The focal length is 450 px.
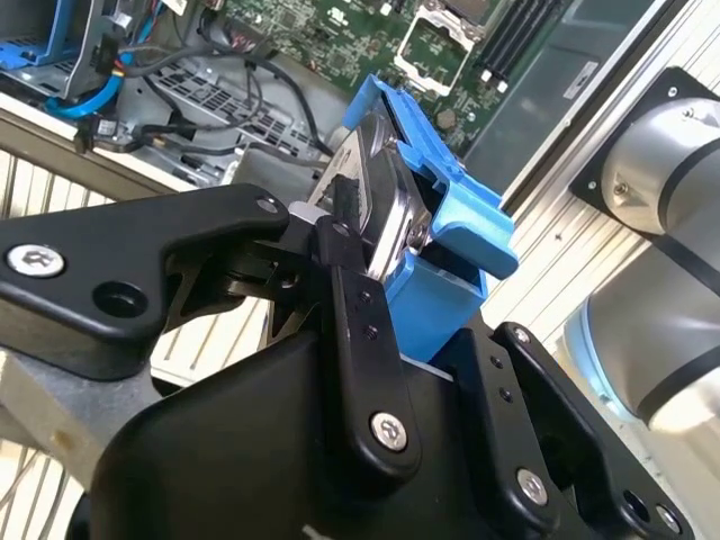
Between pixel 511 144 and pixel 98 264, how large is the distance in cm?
40.1

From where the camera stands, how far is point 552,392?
0.363 ft

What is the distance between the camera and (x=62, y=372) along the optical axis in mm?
66

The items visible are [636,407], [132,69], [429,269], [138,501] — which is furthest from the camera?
[636,407]

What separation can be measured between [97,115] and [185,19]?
0.454 feet

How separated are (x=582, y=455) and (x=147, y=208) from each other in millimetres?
107

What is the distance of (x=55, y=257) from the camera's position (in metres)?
0.07

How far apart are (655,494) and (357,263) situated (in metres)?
0.08

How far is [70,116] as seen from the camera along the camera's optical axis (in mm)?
319

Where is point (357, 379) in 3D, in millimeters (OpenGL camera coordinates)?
(0, -19, -75)

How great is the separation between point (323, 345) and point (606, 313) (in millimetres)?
458

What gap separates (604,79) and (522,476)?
336mm

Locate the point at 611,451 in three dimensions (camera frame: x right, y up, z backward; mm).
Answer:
(55, -40, -96)

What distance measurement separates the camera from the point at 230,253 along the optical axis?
0.10 metres

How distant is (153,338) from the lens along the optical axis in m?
0.07

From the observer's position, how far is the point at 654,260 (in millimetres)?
421

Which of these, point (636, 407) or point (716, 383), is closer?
point (716, 383)

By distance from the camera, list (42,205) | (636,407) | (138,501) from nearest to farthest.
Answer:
(138,501) → (636,407) → (42,205)

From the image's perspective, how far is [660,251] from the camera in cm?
41.8

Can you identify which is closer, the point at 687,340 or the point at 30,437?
the point at 30,437

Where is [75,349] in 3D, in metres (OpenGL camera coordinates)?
(-0.041, -0.012, -0.064)

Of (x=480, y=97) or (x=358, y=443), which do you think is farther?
(x=480, y=97)

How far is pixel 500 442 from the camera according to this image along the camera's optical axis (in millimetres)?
81
